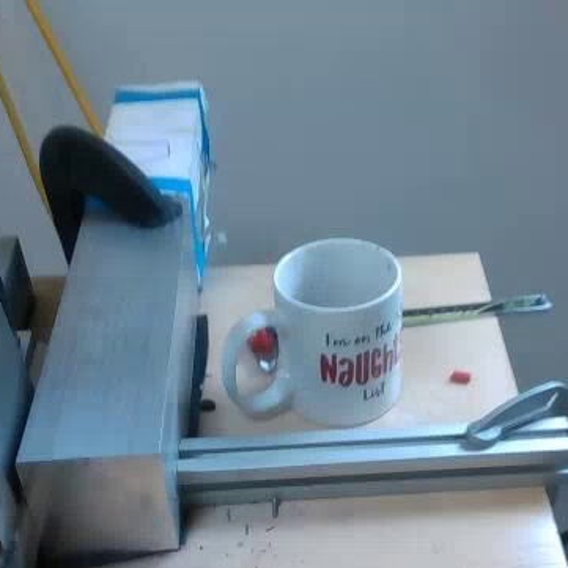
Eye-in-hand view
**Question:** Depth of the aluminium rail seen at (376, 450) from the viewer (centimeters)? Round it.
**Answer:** 58

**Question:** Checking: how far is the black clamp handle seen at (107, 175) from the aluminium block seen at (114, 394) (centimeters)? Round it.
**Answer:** 21

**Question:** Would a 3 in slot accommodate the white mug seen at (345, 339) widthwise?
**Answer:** no

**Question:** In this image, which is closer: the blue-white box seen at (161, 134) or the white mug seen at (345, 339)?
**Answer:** white mug

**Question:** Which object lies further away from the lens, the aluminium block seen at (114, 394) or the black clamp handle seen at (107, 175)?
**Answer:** black clamp handle

